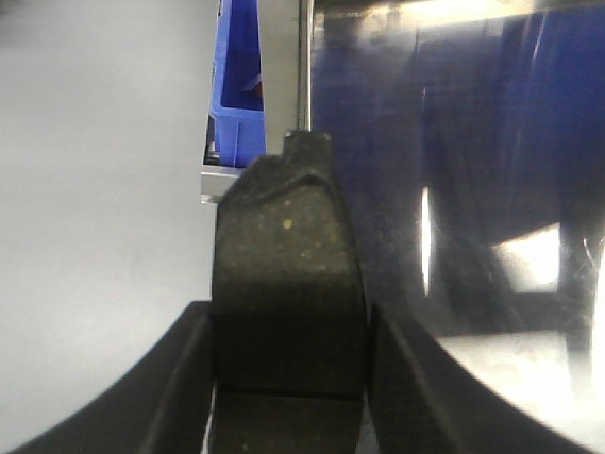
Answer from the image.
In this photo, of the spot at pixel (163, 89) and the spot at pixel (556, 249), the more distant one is the spot at pixel (163, 89).
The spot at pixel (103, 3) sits 1742 millimeters from the camera.
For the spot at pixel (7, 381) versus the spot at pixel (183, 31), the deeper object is the spot at pixel (183, 31).
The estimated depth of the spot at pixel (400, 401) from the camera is 94 millimeters.
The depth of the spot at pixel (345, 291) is 113 millimeters.
